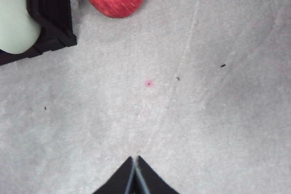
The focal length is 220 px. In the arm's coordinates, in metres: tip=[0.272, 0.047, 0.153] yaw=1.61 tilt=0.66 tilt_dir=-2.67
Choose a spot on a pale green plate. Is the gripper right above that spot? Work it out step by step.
Pale green plate: at (2, 25)
Going straight down, the gripper lands at: (172, 165)
Offset right in the image ≈ -0.153 m
Offset up in the image ≈ 0.139 m
Image right, in the arm's axes = (cos(yaw), sin(yaw)) = (cos(1.61), sin(1.61)) = (-0.039, 0.999)
Image up, in the arm's axes = (-sin(yaw), cos(yaw)) = (-0.999, -0.039)
Move = offset right × image right + offset up × image up = -0.153 × (-0.039, 0.999) + 0.139 × (-0.999, -0.039) = (-0.133, -0.158) m
Goal = tip + move = (0.272, 0.047) + (-0.133, -0.158) = (0.139, -0.111) m
Length of the move = √((-0.133)² + (-0.158)²) = 0.207 m
Lined up (within 0.02 m)? 0.207 ≥ 0.02, so no
